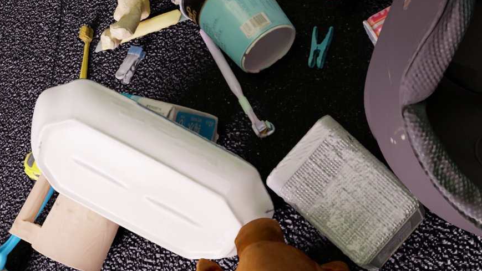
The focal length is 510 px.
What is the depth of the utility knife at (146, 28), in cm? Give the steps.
Edges: (96, 47), (182, 14)
Physical size across the line of sight ≈ 13.2 cm
Size in pixels = √((182 − 96)² + (47 − 14)²) = 92 px
Distance = focal length × physical size / size in pixels = 510 × 13.2 / 92 = 73.2 cm
